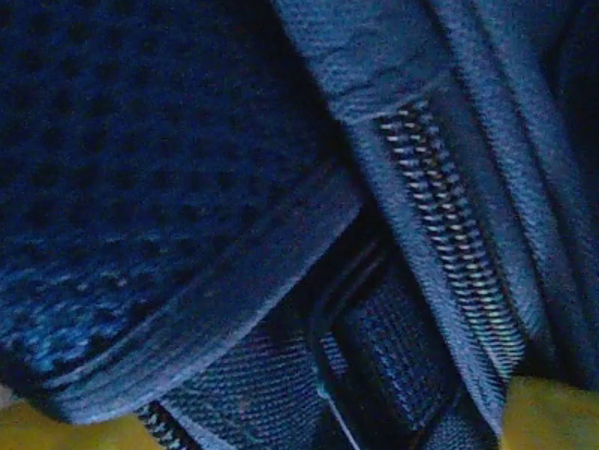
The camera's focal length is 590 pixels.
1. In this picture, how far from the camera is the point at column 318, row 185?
0.087 m
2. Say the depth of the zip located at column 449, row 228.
0.088 m
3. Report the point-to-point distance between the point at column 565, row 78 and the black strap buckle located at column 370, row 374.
0.062 m
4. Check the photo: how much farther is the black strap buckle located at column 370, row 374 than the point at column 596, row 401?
0.024 m
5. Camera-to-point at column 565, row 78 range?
0.100 m
